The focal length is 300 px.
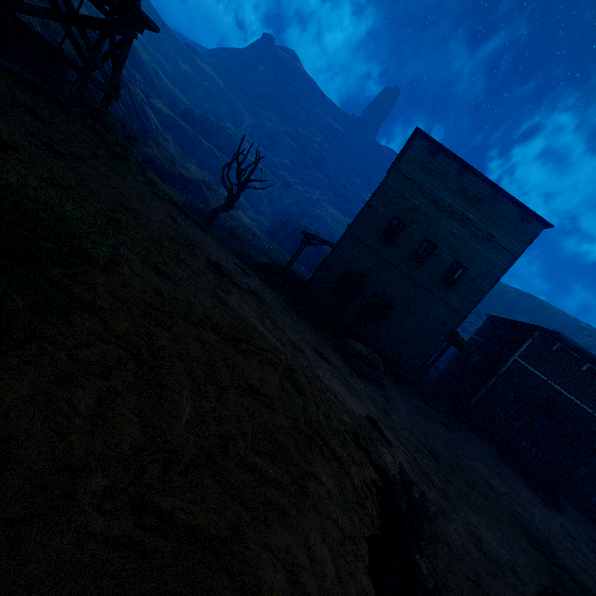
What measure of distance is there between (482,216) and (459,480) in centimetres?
1244

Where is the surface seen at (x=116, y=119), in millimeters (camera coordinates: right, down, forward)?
(-9402, -9217, 15553)

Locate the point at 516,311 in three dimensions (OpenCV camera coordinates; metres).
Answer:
(44.07, 2.60, 61.34)

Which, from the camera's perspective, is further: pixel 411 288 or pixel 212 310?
pixel 411 288

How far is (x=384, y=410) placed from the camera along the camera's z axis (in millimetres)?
10563

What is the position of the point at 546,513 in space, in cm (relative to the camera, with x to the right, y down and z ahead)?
(1062, 919, 1309)

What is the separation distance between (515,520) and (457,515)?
4.78m

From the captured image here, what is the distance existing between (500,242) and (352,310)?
8.38 meters

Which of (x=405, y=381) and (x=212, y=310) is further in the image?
(x=405, y=381)

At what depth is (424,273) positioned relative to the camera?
16434mm

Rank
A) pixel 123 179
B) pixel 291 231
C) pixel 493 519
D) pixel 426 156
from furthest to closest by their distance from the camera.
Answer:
1. pixel 291 231
2. pixel 426 156
3. pixel 493 519
4. pixel 123 179

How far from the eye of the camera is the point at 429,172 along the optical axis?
15.7 m

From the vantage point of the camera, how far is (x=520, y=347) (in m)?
17.8

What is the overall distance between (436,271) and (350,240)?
4913 mm

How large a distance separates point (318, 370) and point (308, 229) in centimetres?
4111

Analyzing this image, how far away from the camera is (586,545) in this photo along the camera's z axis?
41.4ft

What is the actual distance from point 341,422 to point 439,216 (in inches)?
617

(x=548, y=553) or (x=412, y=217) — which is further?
(x=412, y=217)

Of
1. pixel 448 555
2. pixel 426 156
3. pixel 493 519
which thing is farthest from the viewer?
pixel 426 156

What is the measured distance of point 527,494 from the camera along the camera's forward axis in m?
13.8

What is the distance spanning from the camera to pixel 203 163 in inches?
2003

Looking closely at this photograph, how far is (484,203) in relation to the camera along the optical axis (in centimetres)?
1564

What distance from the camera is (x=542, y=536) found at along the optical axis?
1040 cm
